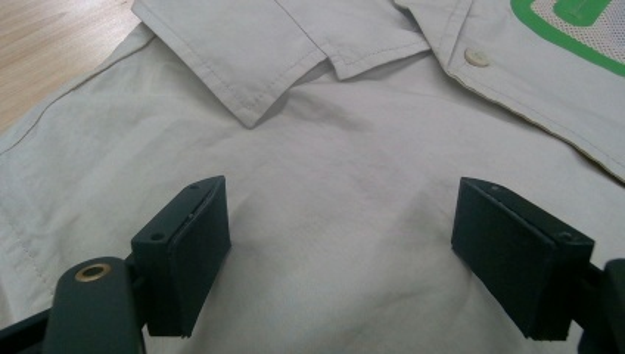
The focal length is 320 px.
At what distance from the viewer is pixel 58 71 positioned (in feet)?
0.463

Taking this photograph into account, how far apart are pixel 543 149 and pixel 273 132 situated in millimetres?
94

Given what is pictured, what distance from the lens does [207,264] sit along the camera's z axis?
7.4 cm

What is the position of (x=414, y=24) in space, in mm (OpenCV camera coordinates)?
(48, -70, 147)

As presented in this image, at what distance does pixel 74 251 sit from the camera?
97 mm

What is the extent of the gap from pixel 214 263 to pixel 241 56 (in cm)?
8.0

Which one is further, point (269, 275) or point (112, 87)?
point (112, 87)

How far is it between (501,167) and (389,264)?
5.2cm

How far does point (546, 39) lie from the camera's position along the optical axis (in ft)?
0.473

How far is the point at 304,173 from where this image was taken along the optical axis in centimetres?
11.0

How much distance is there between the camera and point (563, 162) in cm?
10.5

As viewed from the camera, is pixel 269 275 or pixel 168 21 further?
pixel 168 21

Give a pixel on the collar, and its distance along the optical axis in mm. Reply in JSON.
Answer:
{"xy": [243, 59], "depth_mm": 122}

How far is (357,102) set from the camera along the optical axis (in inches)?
4.73

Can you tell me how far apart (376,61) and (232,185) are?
0.074m

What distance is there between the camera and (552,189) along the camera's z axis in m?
0.102

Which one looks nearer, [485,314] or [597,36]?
[485,314]

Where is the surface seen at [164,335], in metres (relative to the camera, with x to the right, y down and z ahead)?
(-0.029, 0.032, 0.063)
